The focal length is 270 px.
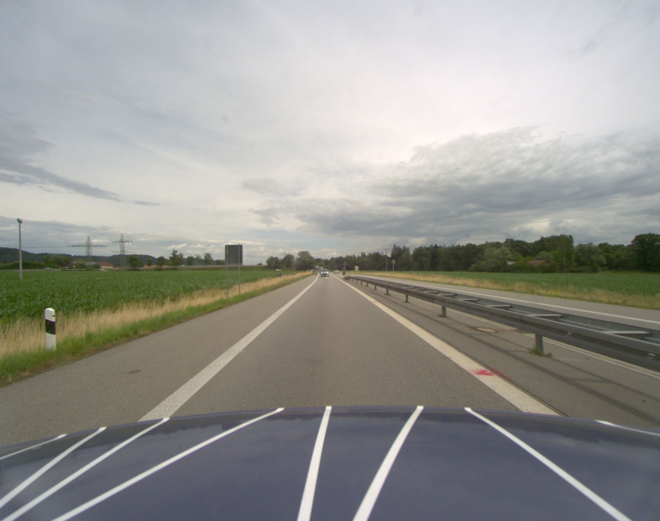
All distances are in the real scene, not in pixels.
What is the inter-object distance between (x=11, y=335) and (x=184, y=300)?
1295 centimetres

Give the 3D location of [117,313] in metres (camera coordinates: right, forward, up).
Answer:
(-11.63, 14.67, -2.91)

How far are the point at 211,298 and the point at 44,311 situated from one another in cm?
1046

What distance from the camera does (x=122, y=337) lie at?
254 inches

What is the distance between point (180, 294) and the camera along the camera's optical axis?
24851 millimetres

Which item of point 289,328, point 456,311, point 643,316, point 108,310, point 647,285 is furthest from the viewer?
point 647,285

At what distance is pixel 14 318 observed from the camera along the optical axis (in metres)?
14.2

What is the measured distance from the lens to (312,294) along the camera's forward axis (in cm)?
1851

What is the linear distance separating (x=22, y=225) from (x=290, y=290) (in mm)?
59731

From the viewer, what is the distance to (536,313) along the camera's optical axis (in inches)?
417

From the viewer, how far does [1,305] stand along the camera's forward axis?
672 inches

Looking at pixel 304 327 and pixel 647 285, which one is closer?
pixel 304 327

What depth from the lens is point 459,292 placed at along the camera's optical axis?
18967 mm

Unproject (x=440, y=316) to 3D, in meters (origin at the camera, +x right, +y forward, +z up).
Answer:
(4.06, 9.89, -2.06)

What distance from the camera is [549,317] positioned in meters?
9.56

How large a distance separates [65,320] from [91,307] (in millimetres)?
1773

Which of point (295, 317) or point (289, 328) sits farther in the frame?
point (295, 317)

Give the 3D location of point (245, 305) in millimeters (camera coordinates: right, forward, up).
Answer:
(-4163, 13224, -2256)

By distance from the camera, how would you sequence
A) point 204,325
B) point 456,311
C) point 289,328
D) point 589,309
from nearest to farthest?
1. point 456,311
2. point 289,328
3. point 204,325
4. point 589,309

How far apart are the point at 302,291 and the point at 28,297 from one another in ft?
75.9

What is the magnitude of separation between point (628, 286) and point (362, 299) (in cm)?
5108

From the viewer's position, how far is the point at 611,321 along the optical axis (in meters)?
8.79
